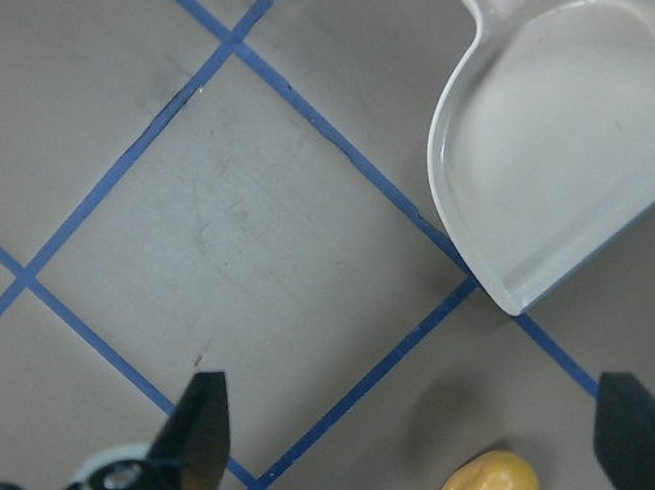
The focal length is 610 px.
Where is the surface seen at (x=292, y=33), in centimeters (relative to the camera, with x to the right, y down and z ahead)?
(-2.4, -14.8, 42.8)

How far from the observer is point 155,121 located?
440 millimetres

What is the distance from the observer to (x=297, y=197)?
1.440 feet

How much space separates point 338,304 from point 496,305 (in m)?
0.114

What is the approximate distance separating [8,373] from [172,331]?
12.9 cm

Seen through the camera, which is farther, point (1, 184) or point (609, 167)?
point (1, 184)

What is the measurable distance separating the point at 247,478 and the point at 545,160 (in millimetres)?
321

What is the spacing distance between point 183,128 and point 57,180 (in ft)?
0.329

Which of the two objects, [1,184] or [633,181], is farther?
[1,184]

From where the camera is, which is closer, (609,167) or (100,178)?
(609,167)

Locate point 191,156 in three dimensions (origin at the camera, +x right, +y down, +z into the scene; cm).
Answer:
(-9.7, -6.3, 44.2)

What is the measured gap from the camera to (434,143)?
1.402 feet

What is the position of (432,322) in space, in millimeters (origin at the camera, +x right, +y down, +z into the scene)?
(76, 56, 438)

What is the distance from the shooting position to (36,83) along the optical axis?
1.460 ft

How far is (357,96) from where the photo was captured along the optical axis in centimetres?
42.8

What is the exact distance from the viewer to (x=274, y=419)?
45.7 cm

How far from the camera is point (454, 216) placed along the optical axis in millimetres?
429

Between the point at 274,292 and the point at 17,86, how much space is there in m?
0.234

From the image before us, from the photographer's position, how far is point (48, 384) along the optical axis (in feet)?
1.535

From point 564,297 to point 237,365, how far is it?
24.4 centimetres

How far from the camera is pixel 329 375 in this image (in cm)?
45.0
